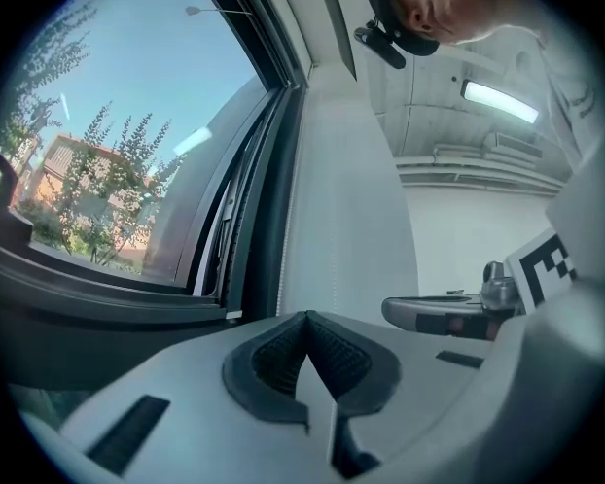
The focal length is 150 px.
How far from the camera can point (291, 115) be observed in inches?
14.86

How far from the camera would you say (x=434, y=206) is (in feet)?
4.815

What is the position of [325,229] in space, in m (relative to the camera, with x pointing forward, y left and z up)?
(0.256, -0.040, 0.022)

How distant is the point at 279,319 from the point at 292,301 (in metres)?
0.151

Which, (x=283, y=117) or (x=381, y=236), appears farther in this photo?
(x=283, y=117)

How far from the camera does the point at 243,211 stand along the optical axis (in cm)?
23.7

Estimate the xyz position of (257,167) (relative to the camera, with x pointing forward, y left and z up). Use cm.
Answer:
(25.9, 8.7, 14.4)

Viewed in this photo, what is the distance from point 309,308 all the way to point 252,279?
10.7 cm

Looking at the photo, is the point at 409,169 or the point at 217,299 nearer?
the point at 217,299

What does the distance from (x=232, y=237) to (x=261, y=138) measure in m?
0.244

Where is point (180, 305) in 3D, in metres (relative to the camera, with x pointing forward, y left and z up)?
(0.127, 0.134, -0.070)

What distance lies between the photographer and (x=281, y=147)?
0.327m

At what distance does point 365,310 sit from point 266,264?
16.9cm

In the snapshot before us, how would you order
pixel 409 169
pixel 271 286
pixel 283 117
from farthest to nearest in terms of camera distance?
1. pixel 409 169
2. pixel 283 117
3. pixel 271 286

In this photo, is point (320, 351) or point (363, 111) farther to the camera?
point (363, 111)

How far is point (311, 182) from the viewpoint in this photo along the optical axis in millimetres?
300

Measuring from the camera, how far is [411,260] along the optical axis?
0.623ft

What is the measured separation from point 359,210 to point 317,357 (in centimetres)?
22.7

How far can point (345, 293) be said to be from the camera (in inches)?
8.34

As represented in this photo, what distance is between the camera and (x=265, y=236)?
0.257 meters

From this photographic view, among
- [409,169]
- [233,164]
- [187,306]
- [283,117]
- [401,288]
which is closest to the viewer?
[187,306]

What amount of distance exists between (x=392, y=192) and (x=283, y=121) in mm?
374

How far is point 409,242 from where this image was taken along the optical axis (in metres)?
0.199
